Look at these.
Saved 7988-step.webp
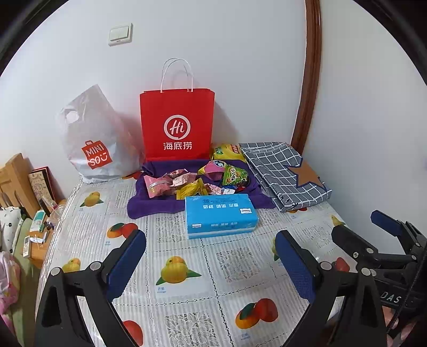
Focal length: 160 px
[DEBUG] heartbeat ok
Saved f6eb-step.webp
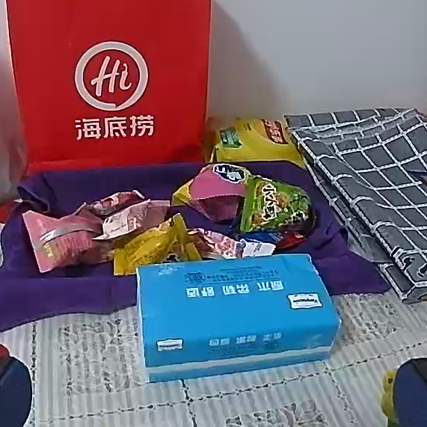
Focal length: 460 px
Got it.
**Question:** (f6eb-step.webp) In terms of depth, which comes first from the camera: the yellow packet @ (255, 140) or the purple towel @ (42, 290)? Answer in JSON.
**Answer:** {"value": "purple towel"}

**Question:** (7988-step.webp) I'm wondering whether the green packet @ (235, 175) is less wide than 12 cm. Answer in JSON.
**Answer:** {"value": true}

